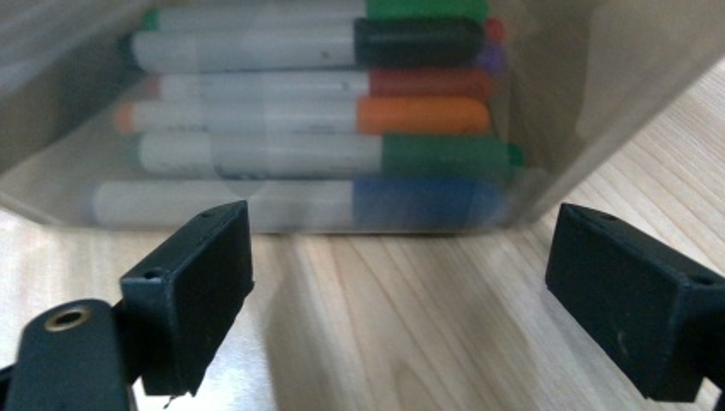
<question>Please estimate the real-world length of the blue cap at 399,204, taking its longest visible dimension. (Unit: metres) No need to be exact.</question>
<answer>0.05 metres or so.</answer>
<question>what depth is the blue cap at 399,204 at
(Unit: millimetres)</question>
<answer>Its depth is about 120 millimetres.</answer>
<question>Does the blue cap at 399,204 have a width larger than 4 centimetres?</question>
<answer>No.</answer>
